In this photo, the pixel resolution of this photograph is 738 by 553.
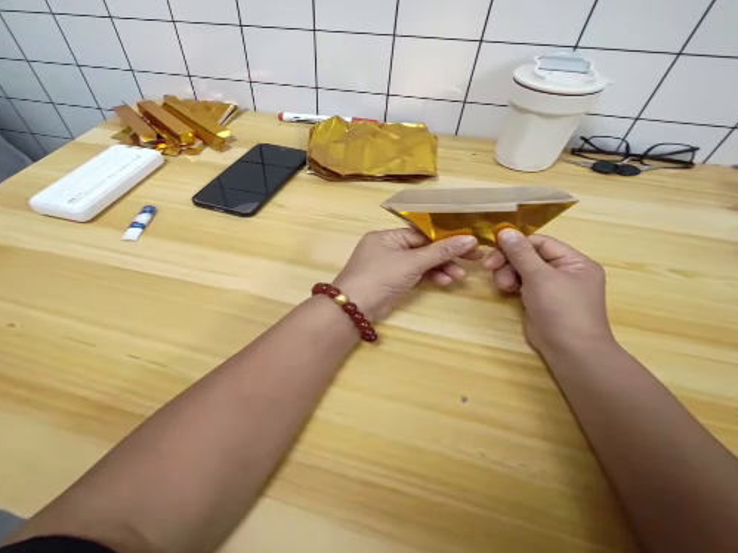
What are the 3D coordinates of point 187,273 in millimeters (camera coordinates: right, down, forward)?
(-161, -5, 406)

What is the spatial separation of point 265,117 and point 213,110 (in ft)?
0.29

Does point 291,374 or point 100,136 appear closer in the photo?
point 291,374

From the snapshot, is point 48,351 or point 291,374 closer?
point 291,374

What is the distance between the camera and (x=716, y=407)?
0.38 m

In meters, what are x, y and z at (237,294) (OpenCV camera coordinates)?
(-0.112, 0.018, 0.393)

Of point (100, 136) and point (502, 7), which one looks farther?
point (100, 136)

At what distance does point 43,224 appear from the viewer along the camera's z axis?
0.45 metres

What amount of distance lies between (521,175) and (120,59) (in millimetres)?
610

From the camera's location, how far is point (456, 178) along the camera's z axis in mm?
542

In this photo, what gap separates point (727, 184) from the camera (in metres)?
0.57

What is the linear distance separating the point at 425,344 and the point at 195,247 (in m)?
0.24

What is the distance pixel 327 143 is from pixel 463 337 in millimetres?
348

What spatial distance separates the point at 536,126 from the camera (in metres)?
0.49

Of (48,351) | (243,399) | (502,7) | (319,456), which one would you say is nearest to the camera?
(243,399)

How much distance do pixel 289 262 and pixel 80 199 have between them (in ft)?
0.78

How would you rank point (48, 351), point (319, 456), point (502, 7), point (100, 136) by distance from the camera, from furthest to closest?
point (100, 136), point (502, 7), point (48, 351), point (319, 456)

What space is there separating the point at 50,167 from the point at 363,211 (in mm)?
399

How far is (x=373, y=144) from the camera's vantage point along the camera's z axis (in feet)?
1.82

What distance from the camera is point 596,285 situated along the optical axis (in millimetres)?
356

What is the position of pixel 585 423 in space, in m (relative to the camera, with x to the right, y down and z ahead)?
(0.133, 0.117, 0.342)

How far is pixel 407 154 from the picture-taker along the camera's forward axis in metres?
0.54

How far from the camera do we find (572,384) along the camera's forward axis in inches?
13.54
